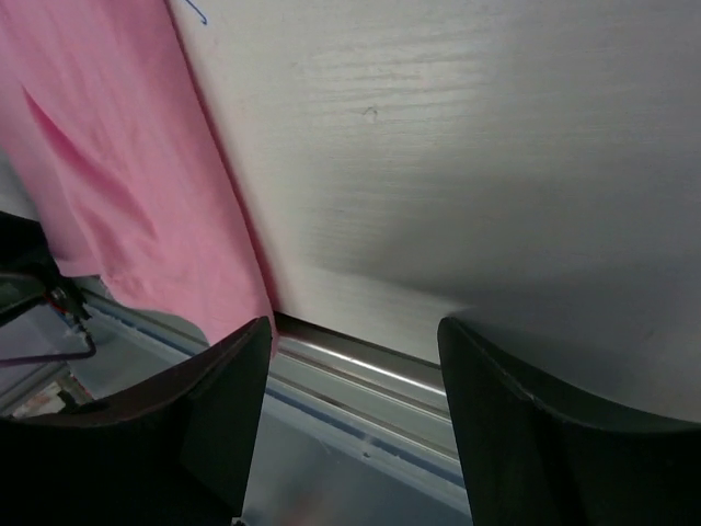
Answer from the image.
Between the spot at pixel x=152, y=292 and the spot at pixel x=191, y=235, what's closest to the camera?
the spot at pixel x=191, y=235
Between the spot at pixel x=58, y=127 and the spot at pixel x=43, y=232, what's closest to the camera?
the spot at pixel x=58, y=127
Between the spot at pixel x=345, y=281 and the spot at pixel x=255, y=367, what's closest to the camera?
the spot at pixel x=255, y=367
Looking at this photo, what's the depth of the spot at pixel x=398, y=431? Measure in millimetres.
about 212 millimeters
